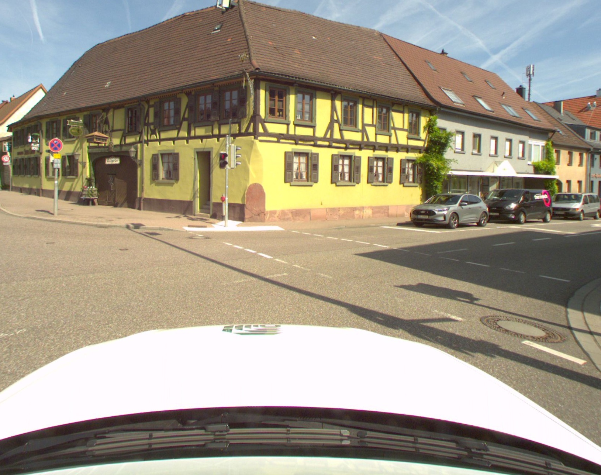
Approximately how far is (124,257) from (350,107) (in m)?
13.8

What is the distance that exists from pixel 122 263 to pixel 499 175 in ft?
89.2

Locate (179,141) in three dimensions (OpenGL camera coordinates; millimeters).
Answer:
(-6597, 5101, -18117)

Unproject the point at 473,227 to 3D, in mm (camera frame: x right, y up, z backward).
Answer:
(7832, 574, -18174)

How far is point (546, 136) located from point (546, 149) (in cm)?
105

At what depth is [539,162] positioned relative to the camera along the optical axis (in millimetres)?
30285

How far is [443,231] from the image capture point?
15641 mm

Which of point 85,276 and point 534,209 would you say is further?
point 534,209

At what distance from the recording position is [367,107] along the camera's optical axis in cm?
1862

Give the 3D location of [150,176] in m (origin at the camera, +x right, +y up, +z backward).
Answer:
(-9.09, 3.55, -20.16)

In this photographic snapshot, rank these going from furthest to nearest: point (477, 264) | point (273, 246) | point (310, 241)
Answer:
point (310, 241) → point (273, 246) → point (477, 264)

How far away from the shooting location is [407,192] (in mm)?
21229

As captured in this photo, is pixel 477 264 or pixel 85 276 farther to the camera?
pixel 477 264

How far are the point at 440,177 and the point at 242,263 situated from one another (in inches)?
730

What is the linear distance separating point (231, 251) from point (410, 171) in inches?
602

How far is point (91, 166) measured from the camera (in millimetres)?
20712

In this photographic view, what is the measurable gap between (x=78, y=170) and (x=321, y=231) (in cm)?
1701

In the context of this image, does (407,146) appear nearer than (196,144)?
No

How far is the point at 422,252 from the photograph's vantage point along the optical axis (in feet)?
32.3

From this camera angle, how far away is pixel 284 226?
15130mm

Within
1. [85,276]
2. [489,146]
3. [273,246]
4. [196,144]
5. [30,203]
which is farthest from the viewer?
[489,146]

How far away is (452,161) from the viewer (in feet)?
72.4

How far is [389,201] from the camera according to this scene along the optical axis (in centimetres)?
2048
